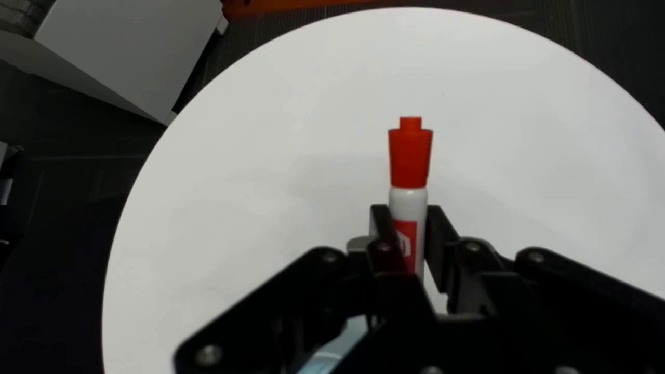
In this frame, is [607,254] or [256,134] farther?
[256,134]

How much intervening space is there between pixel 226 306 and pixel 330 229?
13.1 centimetres

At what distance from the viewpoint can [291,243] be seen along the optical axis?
39.4 cm

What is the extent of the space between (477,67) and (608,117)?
5.14 inches

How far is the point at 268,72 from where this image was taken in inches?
17.99

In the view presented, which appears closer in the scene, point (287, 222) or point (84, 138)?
point (287, 222)

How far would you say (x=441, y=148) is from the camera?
0.389 meters

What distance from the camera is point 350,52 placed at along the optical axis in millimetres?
441

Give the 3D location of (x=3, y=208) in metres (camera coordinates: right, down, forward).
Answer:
(-1.169, 0.074, 1.347)

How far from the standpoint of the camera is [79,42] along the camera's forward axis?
2.928ft

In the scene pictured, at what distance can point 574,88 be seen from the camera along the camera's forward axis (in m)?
0.375

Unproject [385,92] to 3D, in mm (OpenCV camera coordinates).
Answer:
(55, -104, 419)

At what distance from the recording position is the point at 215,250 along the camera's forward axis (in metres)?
0.408

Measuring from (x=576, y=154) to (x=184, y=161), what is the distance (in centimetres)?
41.2

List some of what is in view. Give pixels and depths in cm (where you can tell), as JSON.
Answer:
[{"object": "marker", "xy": [410, 158], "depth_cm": 15.0}, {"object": "cup", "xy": [324, 359]}]

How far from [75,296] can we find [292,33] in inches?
26.07

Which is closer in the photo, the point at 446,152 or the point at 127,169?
the point at 446,152

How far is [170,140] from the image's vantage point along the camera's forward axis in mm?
455
